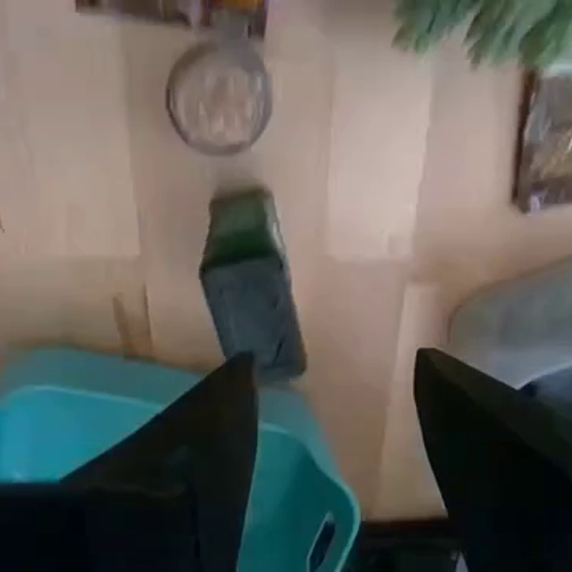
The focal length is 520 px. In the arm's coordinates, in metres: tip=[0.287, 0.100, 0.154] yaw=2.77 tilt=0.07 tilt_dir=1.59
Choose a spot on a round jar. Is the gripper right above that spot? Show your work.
Round jar: pixel (218, 92)
Where the gripper would land: (298, 188)
Error right in the image ≈ -0.031 m
Error up in the image ≈ 0.049 m
Image right, in the arm's axes = (cos(yaw), sin(yaw)) = (cos(2.77), sin(2.77)) = (-0.932, 0.363)
Image up, in the arm's axes = (-sin(yaw), cos(yaw)) = (-0.363, -0.932)
Move = error right × image right + error up × image up = -0.031 × (-0.932, 0.363) + 0.049 × (-0.363, -0.932) = (0.011, -0.057) m
New position = tip + move = (0.287, 0.100) + (0.011, -0.057) = (0.298, 0.043) m
Length of the move = √(0.011² + (-0.057)²) = 0.058 m
Lined up (within 0.02 m)? 0.058 ≥ 0.02, so no
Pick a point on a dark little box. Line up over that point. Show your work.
Dark little box: pixel (253, 283)
Where the gripper would land: (298, 188)
Error right in the image ≈ -0.020 m
Error up in the image ≈ -0.014 m
Image right, in the arm's axes = (cos(yaw), sin(yaw)) = (cos(2.77), sin(2.77)) = (-0.932, 0.363)
Image up, in the arm's axes = (-sin(yaw), cos(yaw)) = (-0.363, -0.932)
Move = error right × image right + error up × image up = -0.020 × (-0.932, 0.363) + (-0.014) × (-0.363, -0.932) = (0.024, 0.006) m
New position = tip + move = (0.287, 0.100) + (0.024, 0.006) = (0.311, 0.106) m
Length of the move = √(0.024² + 0.006²) = 0.025 m
Already lined up (within 0.02 m)? 0.025 ≥ 0.02, so no
